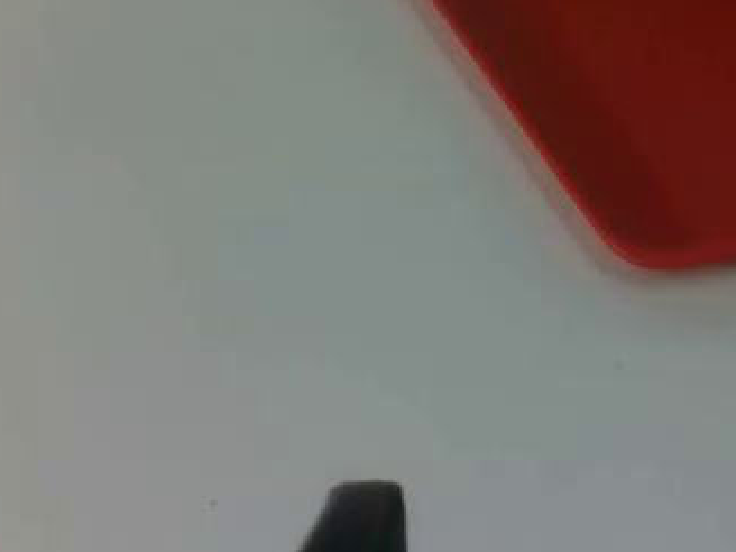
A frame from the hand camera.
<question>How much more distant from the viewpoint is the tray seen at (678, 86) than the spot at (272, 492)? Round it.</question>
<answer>7 centimeters.</answer>
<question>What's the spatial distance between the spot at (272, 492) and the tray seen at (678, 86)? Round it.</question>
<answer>22 centimeters.</answer>
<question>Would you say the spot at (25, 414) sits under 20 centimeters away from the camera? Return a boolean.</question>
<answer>False</answer>
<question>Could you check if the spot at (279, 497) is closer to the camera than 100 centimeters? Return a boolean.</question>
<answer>True</answer>
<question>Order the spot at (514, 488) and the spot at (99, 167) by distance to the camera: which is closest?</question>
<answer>The spot at (514, 488).</answer>
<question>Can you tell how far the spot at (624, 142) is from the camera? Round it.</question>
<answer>51 centimeters.</answer>
